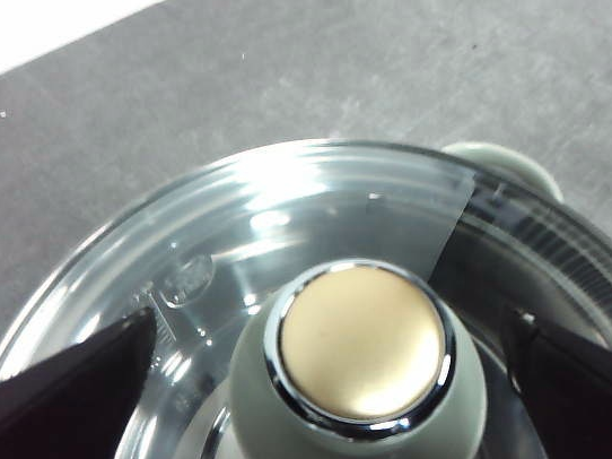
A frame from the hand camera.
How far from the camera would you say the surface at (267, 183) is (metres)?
Its depth is about 0.229 m.
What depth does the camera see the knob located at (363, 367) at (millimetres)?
The depth is 121 mm.
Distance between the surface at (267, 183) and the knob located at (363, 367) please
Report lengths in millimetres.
Roughly 124 mm.
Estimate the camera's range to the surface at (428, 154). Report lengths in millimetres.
It's 231 mm away.
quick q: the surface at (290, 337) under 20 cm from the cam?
Yes
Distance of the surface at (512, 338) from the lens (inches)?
It's roughly 4.9 in from the lens.
